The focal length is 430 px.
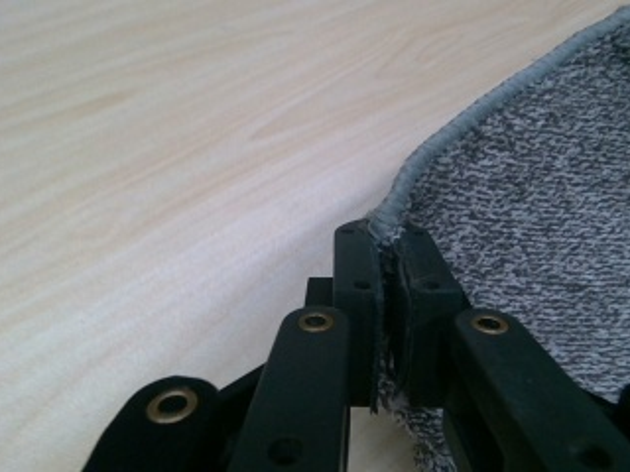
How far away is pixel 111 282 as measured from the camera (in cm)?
16.7

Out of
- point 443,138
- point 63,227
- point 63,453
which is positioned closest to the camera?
point 443,138

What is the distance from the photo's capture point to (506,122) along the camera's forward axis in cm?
10.8

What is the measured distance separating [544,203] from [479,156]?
1.31 inches

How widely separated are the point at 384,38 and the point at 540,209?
0.151 m

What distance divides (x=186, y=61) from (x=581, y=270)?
8.00 inches

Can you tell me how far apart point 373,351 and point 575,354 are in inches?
3.95

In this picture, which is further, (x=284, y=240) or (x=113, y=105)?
(x=113, y=105)

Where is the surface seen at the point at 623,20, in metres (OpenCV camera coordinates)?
(0.085, -0.059, 0.111)

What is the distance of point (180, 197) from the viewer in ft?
0.605

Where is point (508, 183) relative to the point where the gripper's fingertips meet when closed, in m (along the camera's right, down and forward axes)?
(0.037, -0.022, 0.003)

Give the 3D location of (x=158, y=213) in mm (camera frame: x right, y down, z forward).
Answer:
(-64, -9, 181)

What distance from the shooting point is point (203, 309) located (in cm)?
16.2

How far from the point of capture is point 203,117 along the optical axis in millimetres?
205

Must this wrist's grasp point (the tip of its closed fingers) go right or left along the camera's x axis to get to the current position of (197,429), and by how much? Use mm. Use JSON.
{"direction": "left", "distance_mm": 32}

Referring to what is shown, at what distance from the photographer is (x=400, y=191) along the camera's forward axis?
3.86 inches

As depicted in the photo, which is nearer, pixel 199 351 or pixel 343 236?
pixel 343 236

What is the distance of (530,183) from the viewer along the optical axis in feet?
0.390

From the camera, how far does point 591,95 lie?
0.375 ft

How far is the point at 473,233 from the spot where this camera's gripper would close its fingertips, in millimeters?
28

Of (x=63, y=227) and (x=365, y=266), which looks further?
(x=63, y=227)

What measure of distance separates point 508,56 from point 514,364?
0.220m

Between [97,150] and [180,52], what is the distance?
2.74 inches

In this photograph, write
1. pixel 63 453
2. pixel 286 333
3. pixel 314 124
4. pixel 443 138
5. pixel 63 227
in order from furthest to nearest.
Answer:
pixel 314 124, pixel 63 227, pixel 63 453, pixel 443 138, pixel 286 333

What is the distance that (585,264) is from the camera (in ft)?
0.452

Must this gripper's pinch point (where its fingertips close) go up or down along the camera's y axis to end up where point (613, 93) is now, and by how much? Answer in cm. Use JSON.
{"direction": "up", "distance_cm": 4.9}

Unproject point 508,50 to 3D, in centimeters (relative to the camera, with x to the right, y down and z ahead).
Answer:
(10.8, -10.4, 23.1)
